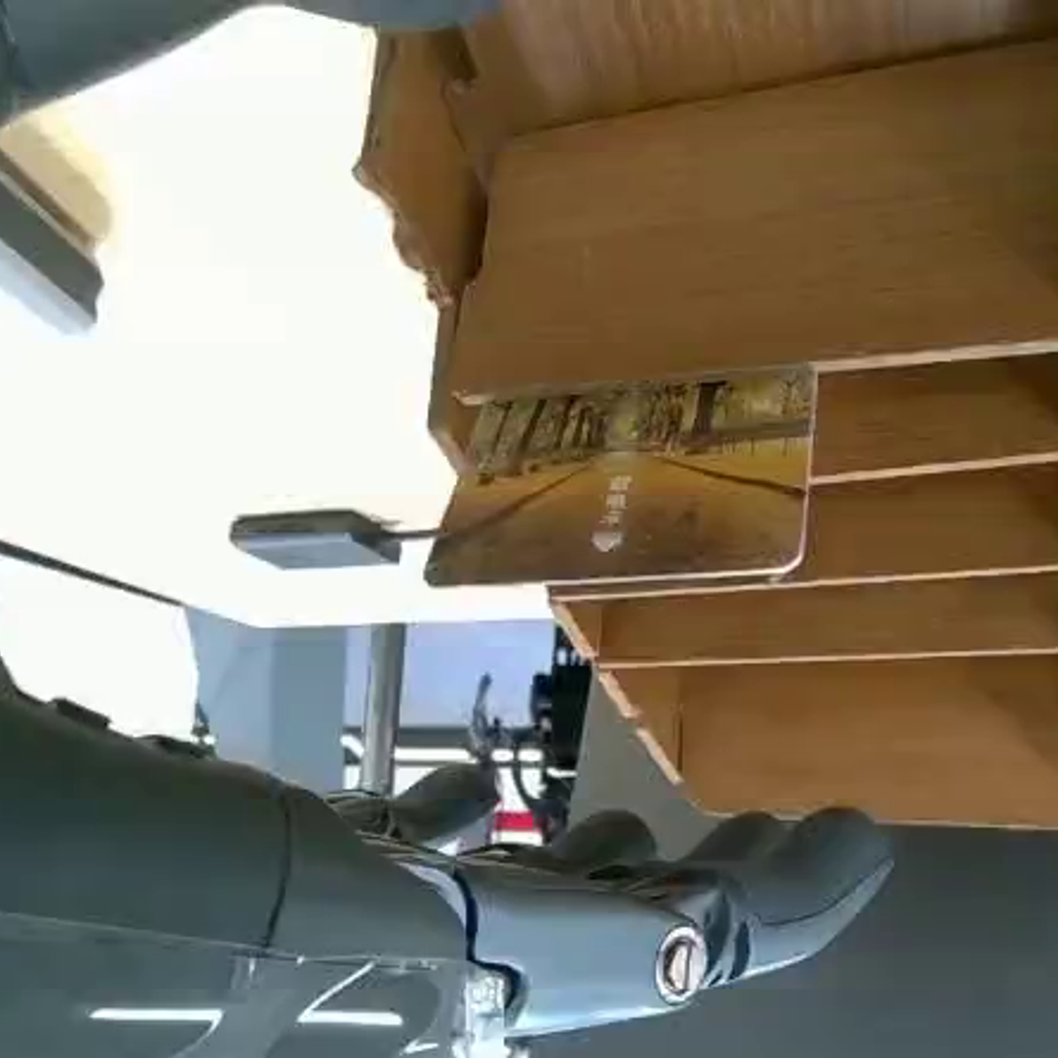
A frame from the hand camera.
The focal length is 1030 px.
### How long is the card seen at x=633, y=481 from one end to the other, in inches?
2.1 inches

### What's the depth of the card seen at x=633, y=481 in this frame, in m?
0.146 metres

